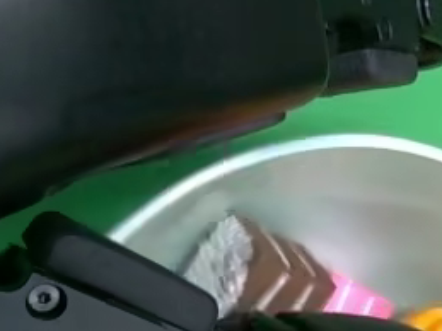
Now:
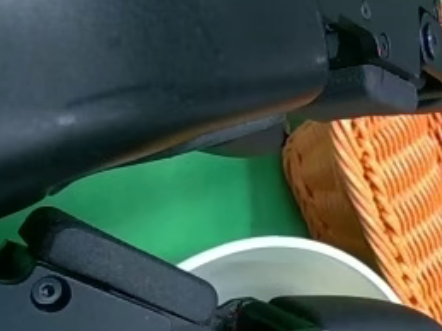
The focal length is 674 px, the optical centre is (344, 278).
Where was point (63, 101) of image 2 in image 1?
on the gripper
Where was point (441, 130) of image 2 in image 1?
out of view
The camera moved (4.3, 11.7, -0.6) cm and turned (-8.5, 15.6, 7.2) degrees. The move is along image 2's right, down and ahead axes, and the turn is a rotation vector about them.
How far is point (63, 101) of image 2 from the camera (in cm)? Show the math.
In image 1: it moves with the camera, so can't triangulate
Depth by eye ≈ 7.0 cm
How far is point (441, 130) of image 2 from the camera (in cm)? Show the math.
In image 1: out of view, so can't triangulate
Depth by eye ≈ 43.5 cm
